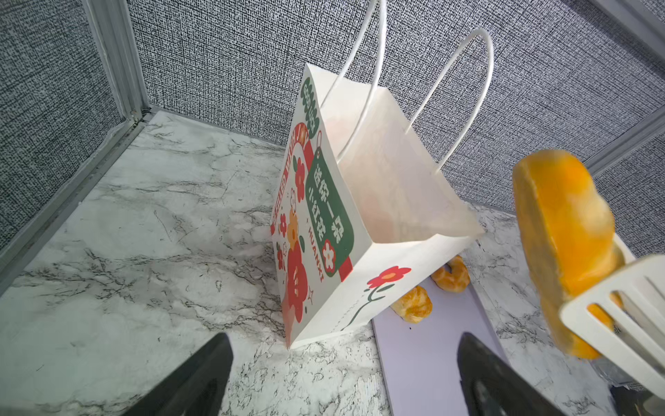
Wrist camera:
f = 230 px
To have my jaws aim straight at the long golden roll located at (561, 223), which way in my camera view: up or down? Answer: up
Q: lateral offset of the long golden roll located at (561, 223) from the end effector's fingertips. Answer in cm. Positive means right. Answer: 11.0
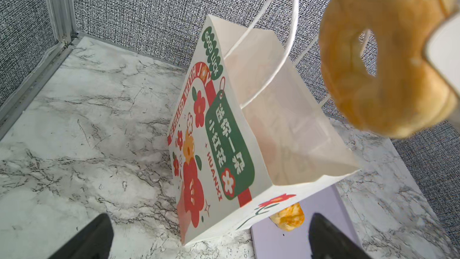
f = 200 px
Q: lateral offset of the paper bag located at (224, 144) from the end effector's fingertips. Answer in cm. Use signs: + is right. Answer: 1.8
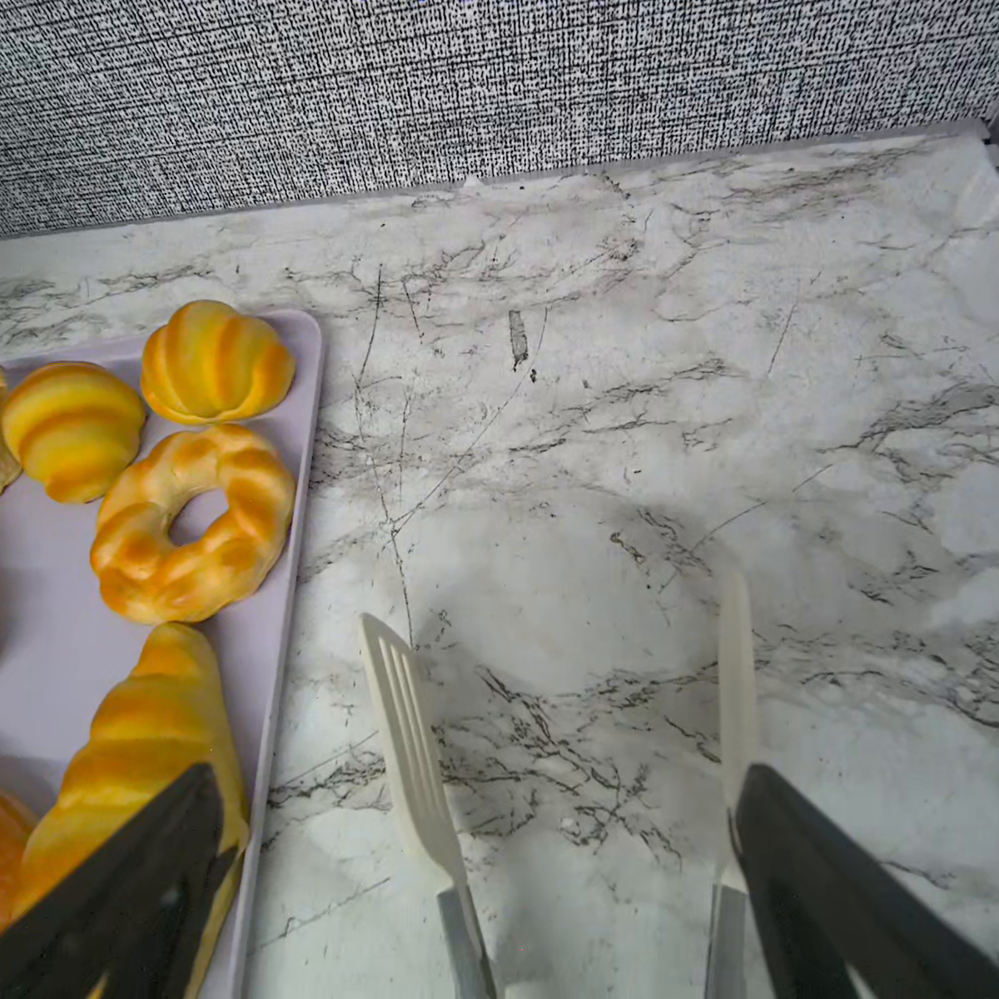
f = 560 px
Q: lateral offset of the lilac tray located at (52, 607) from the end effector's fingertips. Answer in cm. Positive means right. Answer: -23.1
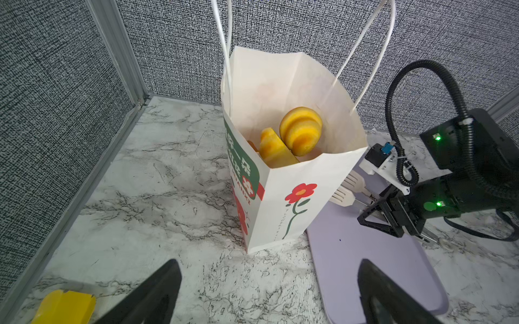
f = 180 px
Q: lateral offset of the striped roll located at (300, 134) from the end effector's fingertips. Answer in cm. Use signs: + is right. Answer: 4.8
